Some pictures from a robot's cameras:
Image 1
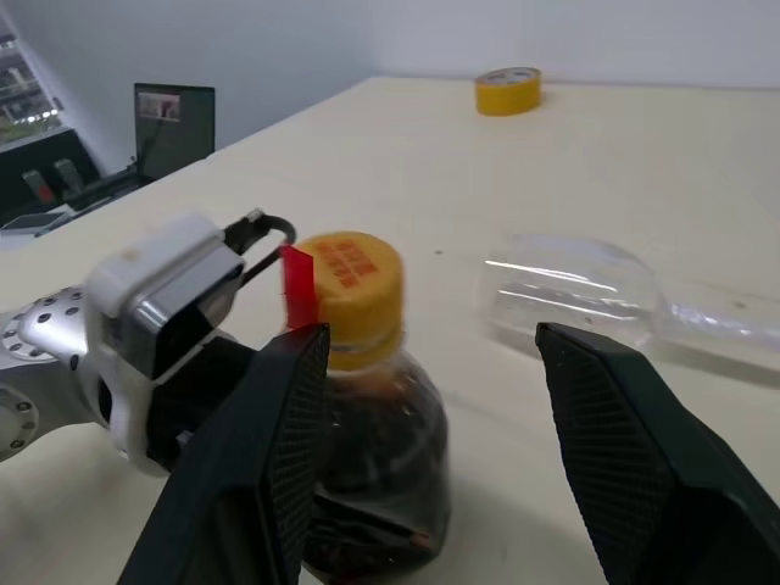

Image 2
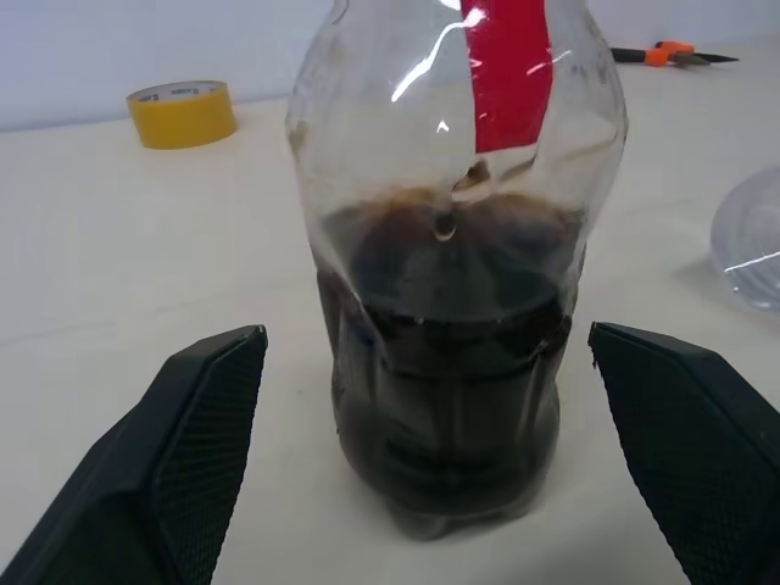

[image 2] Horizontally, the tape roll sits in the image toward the left.
